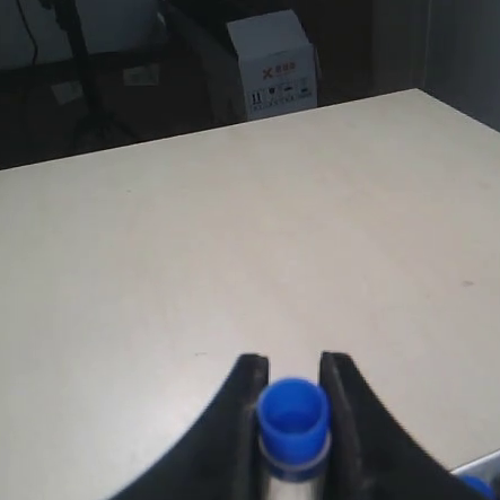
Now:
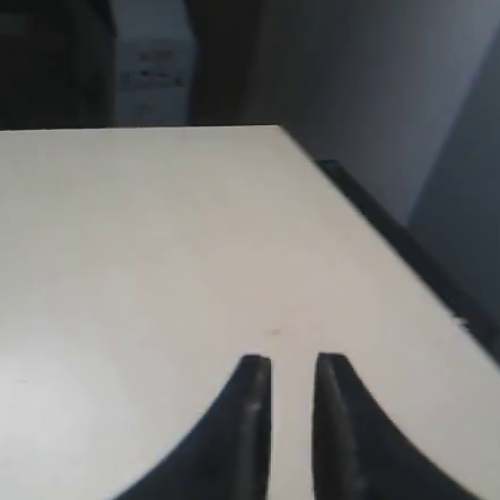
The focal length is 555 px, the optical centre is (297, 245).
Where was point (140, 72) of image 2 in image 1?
[267, 89]
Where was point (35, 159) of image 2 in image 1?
[179, 158]
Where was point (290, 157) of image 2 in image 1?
[436, 111]
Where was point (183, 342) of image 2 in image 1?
[354, 302]
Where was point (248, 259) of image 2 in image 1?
[411, 212]
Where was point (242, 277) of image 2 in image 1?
[407, 231]
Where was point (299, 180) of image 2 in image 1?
[451, 130]
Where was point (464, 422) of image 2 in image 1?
out of view
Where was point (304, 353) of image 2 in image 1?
out of view
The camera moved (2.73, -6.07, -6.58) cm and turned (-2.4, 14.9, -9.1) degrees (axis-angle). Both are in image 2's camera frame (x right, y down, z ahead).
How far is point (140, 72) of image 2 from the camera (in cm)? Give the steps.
In image 1: (267, 89)
Lens distortion: small
Without the rotation = (267, 89) rotated by (2.4, -14.9, 9.1) degrees = (145, 41)
Parallax in y = 41 - 72 = -31 px
Pixels from centre = 41 - 245 = -204 px
Depth = (focal length · move down - pixels from centre · move ahead) / parallax = (555 · (-6.07) - (-204) · (-6.58)) / (-31) = (-3368.85 - 1342.32) / (-31) = -4711.17 / (-31) = 152.0 cm
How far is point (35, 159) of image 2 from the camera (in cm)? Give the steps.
In image 1: (179, 158)
Lens distortion: small
Without the rotation = (179, 158) rotated by (2.4, -14.9, 9.1) degrees = (34, 93)
Parallax in y = 93 - 159 = -66 px
Pixels from centre = 93 - 245 = -152 px
Depth = (focal length · move down - pixels from centre · move ahead) / parallax = (555 · (-6.07) - (-152) · (-6.58)) / (-66) = (-3368.85 - 1000.16) / (-66) = -4369.01 / (-66) = 66.2 cm
